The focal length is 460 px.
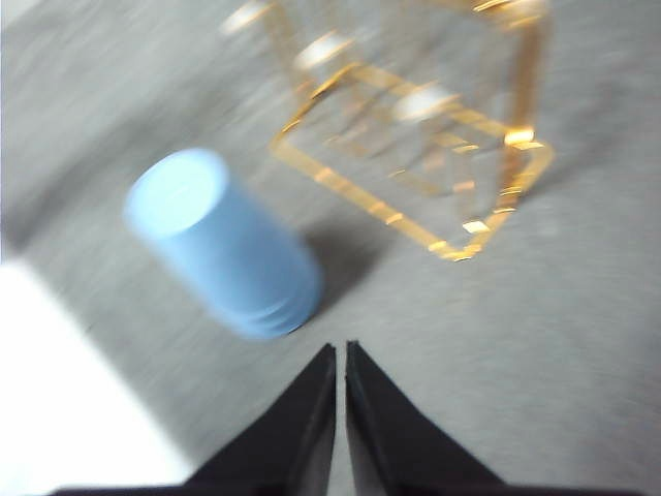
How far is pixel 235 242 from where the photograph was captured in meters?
0.278

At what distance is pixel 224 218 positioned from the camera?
26.5 cm

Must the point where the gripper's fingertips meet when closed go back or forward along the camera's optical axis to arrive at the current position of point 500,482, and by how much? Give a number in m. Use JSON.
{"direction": "back", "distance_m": 0.055}

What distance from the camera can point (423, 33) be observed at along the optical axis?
0.492m

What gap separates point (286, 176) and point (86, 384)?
0.247 m

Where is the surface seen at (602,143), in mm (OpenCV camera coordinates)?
(217, -85, 385)

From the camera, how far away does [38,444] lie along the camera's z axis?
14.49 inches

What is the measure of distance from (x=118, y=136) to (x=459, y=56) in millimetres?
376

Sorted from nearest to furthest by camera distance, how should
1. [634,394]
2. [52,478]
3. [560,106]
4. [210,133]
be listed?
[634,394] → [52,478] → [560,106] → [210,133]

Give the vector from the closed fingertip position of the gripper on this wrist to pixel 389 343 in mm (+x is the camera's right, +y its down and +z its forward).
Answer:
(37, 42, 222)

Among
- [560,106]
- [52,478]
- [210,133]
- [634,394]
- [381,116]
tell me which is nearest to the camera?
[634,394]

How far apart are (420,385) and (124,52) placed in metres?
0.549

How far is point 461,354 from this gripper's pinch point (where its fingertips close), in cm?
22.9

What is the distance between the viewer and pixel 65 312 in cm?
42.4

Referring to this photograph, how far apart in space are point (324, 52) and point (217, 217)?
0.129 metres

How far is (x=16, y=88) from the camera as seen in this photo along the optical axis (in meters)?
0.614

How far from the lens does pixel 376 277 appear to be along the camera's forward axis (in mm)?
373

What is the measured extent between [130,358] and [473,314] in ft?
0.911

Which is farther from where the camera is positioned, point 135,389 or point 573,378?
point 135,389

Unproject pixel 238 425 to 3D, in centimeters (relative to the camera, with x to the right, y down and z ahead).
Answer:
(-7.4, 13.1, 34.2)

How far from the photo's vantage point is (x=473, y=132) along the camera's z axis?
419mm

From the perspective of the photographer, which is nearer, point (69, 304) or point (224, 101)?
point (69, 304)

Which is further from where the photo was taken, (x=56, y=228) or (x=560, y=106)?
(x=56, y=228)

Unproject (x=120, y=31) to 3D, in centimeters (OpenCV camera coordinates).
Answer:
(-29.0, -28.6, 62.1)

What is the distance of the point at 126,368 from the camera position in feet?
1.258

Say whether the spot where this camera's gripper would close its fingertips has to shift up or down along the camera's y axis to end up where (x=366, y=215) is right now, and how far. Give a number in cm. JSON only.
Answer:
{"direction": "up", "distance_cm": 5.7}

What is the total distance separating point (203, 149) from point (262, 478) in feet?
1.495
